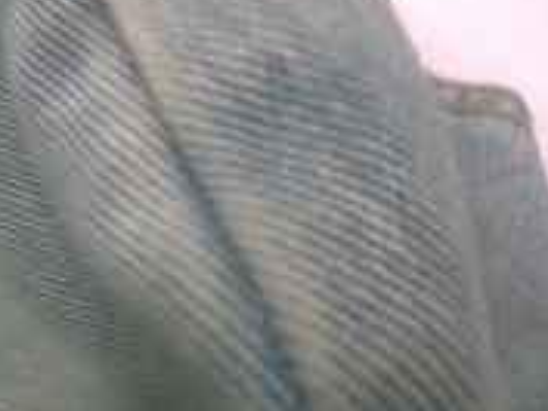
Q: What's the z-distance of pixel (97, 387) from the camera? Round it.
A: 7 cm
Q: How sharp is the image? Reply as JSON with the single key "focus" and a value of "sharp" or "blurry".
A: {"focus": "blurry"}
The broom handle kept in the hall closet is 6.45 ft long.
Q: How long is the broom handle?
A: 6.45 ft
Q: Could you check if pixel (51, 13) is closer to the camera than 3 cm?
A: nope
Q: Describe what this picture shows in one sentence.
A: A blurry close-up of faded blue denim with a diagonal weave and a seam running down it, against a pale pink background at the upper right.
